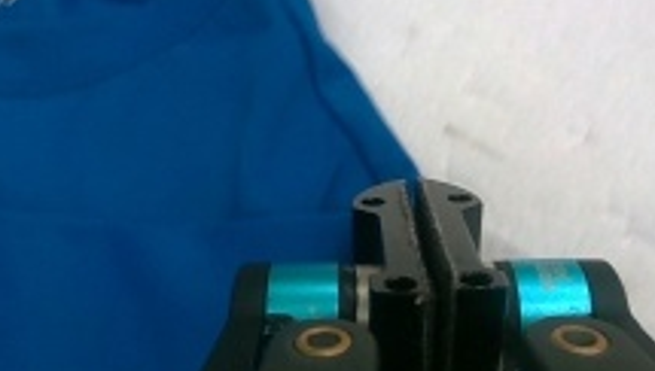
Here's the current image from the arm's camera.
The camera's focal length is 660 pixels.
What is the distance between the camera and the point at column 552, row 159? In meters, please. Round it.
0.13 m
Give the depth of the point at column 351, row 1 relative to the camera. In meters, please. Round it.
0.15 m
Say the depth of the point at column 479, row 31. In meters, please. Round it.
0.14 m
Can you estimate how far the point at column 132, row 196 is from the point at column 351, row 1? In meters, please. Round it.
0.07 m
How far back from the lens is the point at column 190, row 86? In meters, please. Round it.
0.14 m
Is the point at column 284, row 162 out past 0.3 m from the camera? Return a boolean.
false
